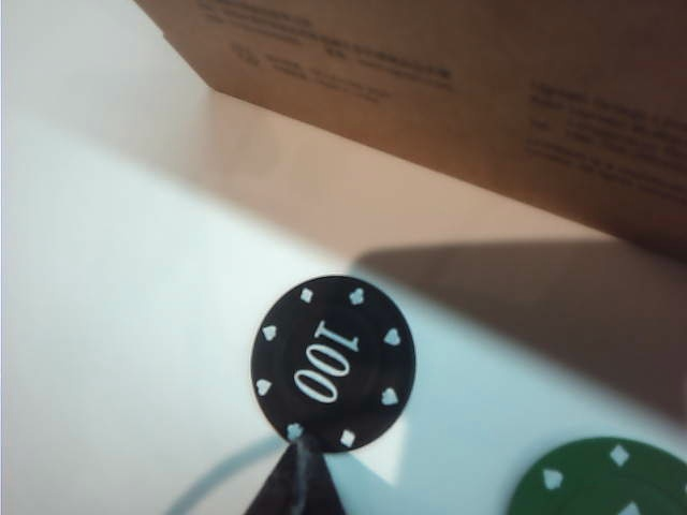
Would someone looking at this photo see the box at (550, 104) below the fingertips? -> No.
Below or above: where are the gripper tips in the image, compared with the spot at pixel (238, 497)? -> Above.
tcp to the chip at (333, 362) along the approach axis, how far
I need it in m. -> 0.016 meters.
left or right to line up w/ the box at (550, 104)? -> Right.
